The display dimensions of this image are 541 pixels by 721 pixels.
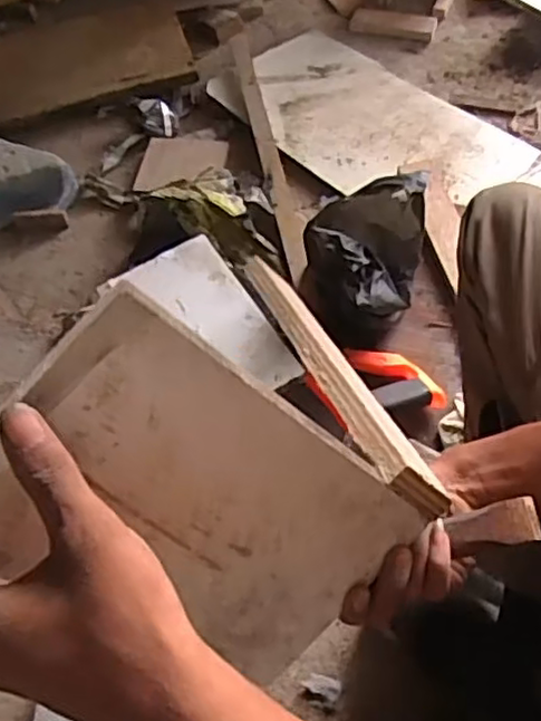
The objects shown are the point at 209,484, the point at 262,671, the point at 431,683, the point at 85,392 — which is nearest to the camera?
the point at 85,392

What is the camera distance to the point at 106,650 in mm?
286

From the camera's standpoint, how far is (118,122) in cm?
116.3

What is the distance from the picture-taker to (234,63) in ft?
3.96

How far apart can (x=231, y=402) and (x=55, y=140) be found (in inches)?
36.71

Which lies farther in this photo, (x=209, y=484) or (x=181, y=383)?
(x=209, y=484)

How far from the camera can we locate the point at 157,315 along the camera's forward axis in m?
0.33

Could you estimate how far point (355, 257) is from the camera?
791mm

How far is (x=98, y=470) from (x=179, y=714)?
0.12 m

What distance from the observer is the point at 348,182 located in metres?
1.03

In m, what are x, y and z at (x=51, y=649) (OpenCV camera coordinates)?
(-0.080, 0.105, 0.290)

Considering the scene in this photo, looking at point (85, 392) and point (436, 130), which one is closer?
point (85, 392)

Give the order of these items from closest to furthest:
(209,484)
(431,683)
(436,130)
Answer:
(209,484)
(431,683)
(436,130)

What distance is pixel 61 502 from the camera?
0.30m

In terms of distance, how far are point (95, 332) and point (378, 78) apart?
0.98m

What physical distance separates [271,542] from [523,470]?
0.583 ft

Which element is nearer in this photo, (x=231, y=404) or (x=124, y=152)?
(x=231, y=404)

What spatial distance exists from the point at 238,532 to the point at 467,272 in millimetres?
337

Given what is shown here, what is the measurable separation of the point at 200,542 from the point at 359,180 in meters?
0.75

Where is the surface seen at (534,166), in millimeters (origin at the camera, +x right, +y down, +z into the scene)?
(390, -286, 1021)

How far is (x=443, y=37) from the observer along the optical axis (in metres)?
1.22

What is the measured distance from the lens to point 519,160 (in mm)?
1030

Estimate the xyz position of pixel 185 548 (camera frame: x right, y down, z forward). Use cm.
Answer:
(-4.4, 9.9, 40.4)
